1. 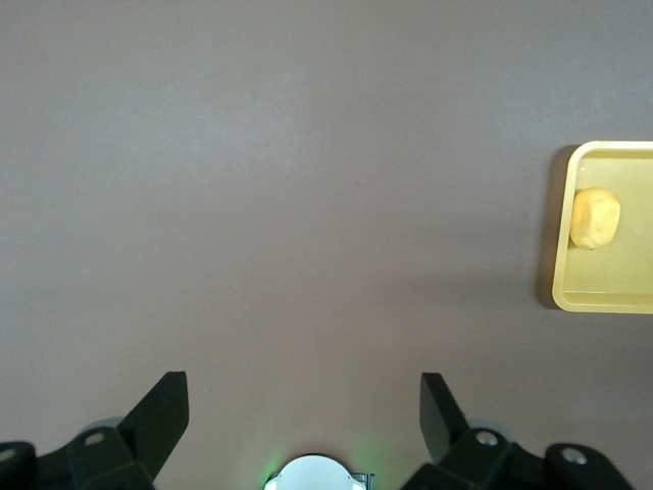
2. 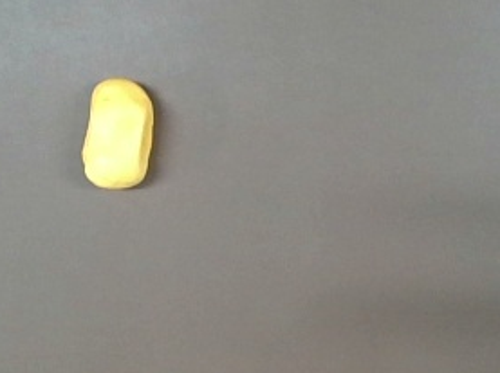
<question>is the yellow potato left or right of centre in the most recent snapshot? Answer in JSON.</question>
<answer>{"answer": "left"}</answer>
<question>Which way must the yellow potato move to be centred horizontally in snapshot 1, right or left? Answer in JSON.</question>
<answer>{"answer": "left"}</answer>
